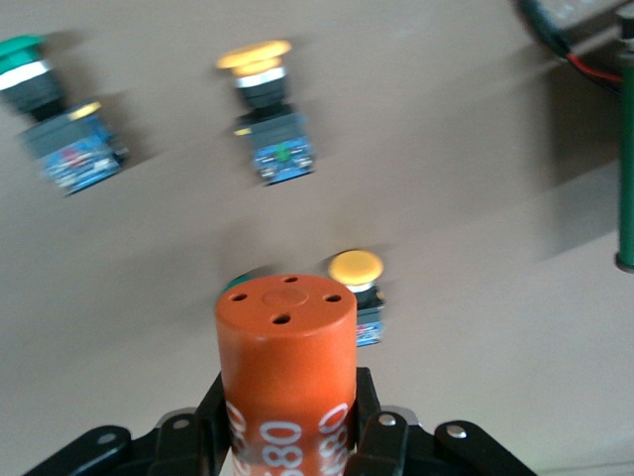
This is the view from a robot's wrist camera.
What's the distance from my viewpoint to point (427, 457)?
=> 10.4 cm.
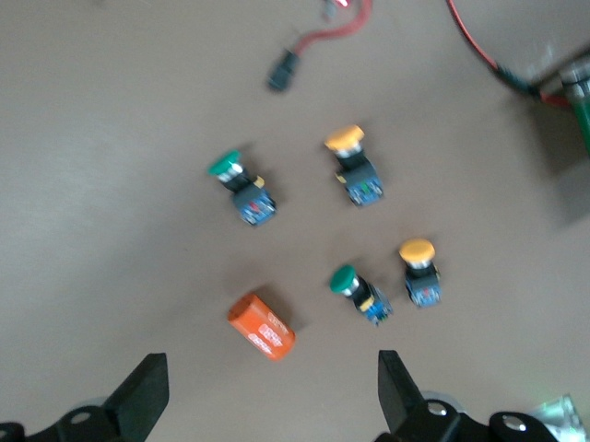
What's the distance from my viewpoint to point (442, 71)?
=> 36.4 cm.
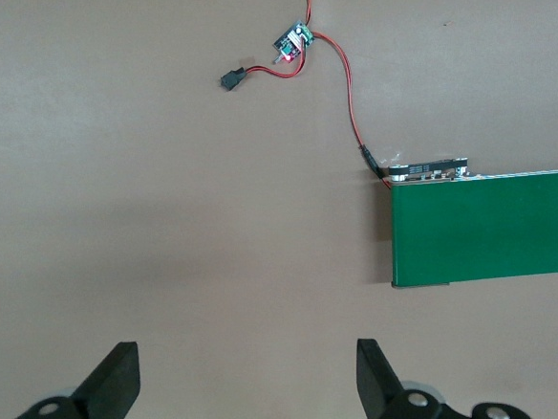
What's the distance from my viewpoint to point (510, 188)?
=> 51.5 cm.
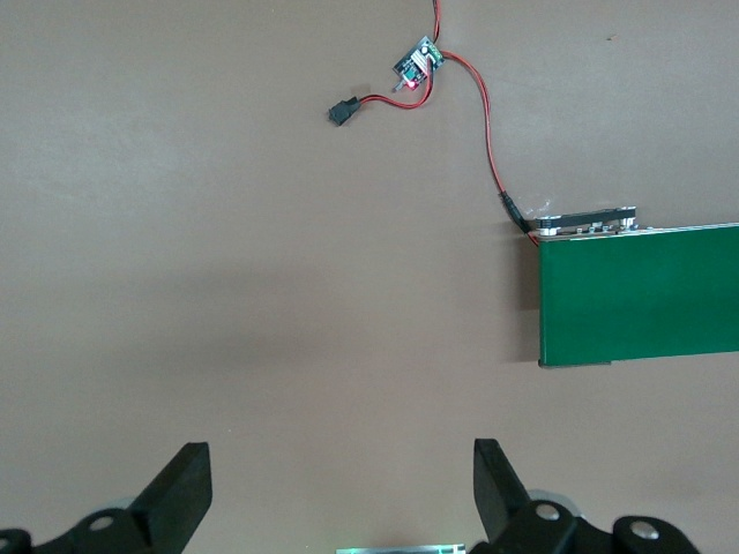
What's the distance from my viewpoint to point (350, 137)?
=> 54.4 cm.
